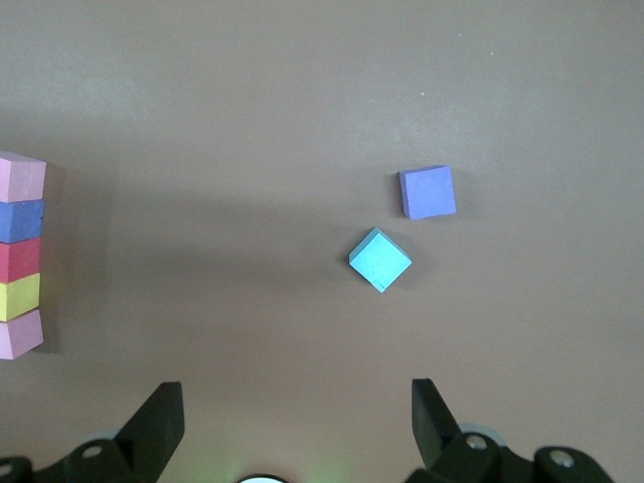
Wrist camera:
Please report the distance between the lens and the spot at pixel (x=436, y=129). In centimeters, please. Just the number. 54.0
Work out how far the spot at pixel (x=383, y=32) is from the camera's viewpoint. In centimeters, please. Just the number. 52.0
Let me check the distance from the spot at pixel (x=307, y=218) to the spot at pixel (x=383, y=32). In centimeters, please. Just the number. 27.5
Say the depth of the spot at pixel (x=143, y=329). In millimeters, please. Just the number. 627
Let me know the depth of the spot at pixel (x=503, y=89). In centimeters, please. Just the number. 52.4
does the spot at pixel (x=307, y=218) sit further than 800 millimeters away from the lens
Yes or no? No
